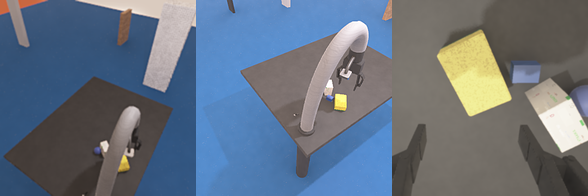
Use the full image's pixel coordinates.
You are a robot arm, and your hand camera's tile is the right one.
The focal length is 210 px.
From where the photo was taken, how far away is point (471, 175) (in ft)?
1.25

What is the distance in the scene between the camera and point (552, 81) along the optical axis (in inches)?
11.94

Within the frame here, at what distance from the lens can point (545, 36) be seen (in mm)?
289

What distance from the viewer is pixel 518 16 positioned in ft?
0.90

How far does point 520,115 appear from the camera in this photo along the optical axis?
0.34 metres

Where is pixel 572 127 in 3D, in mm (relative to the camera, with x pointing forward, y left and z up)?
(271, -97, -36)

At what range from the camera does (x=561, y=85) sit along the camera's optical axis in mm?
322

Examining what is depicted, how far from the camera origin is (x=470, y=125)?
1.105ft

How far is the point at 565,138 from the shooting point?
277mm

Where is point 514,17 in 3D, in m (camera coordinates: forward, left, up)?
(0.275, -0.030, 0.101)

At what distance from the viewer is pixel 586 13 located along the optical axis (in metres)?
0.28
